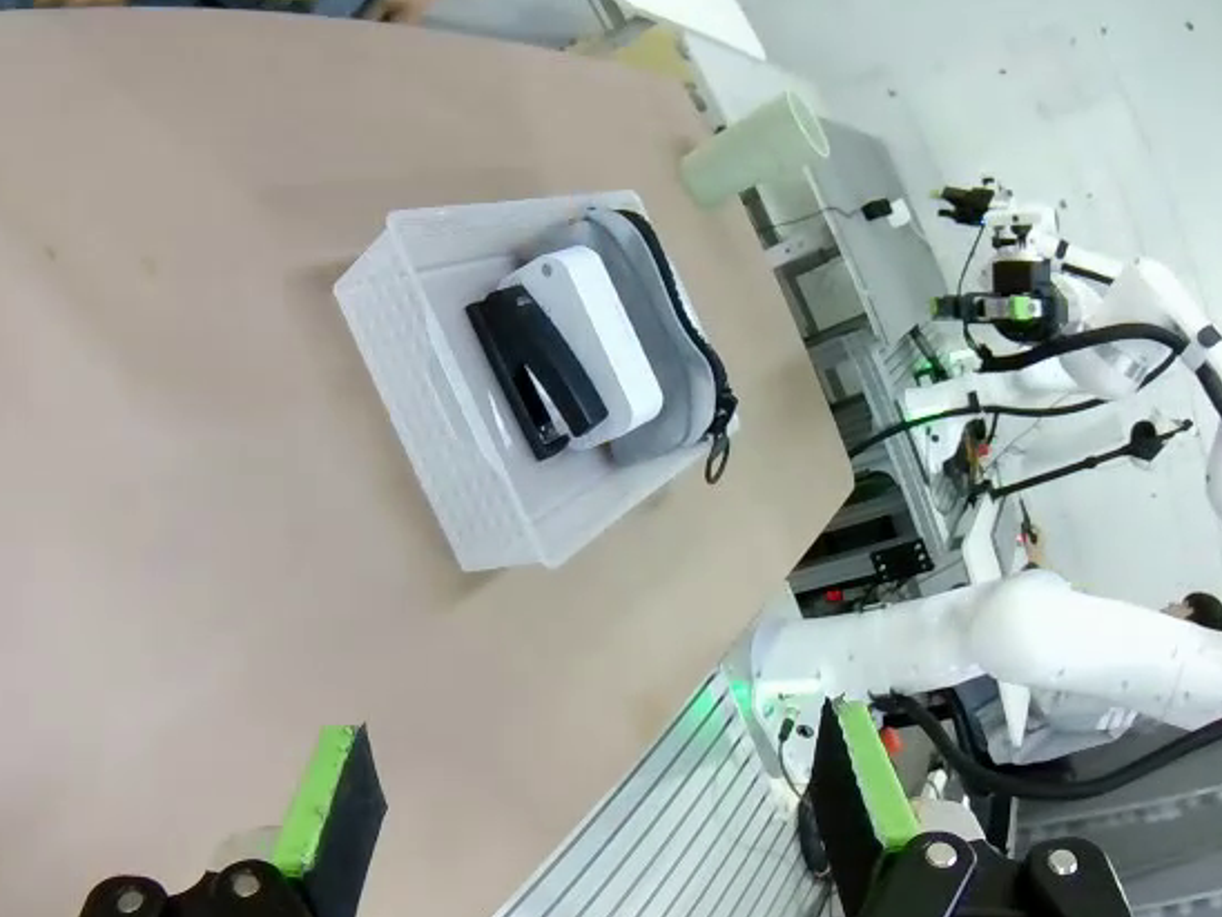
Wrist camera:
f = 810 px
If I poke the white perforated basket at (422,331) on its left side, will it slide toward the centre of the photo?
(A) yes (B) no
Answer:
A
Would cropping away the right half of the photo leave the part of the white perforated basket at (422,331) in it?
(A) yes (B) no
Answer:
A
